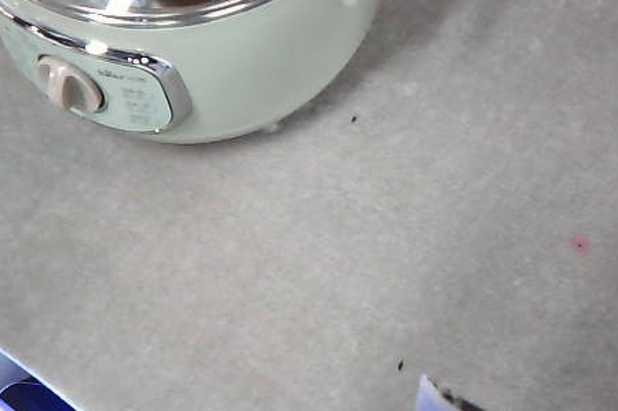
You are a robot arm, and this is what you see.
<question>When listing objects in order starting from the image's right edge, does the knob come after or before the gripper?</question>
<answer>after</answer>
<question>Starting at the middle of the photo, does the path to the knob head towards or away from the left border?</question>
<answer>towards</answer>
